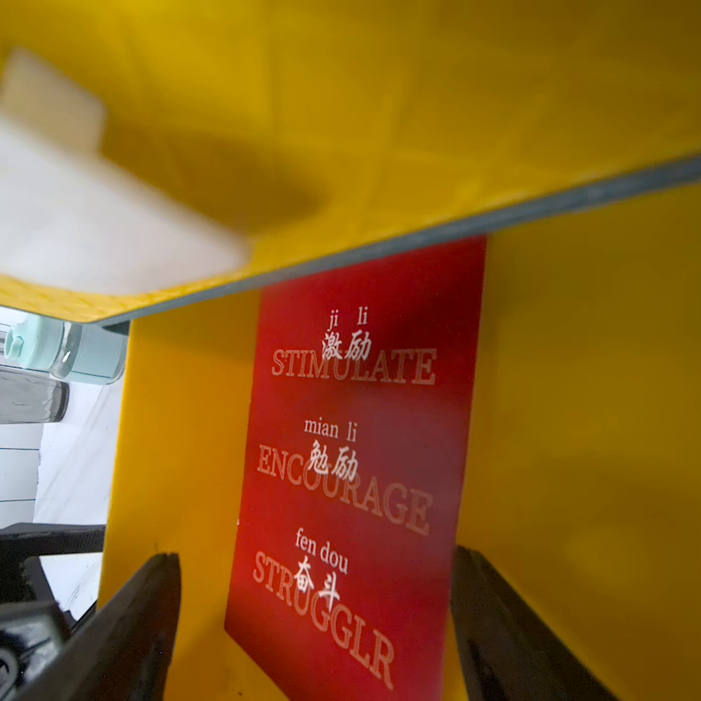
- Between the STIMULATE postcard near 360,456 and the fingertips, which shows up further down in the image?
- the fingertips
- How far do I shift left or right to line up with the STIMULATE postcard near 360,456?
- right 14 mm
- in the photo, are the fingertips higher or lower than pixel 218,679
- higher
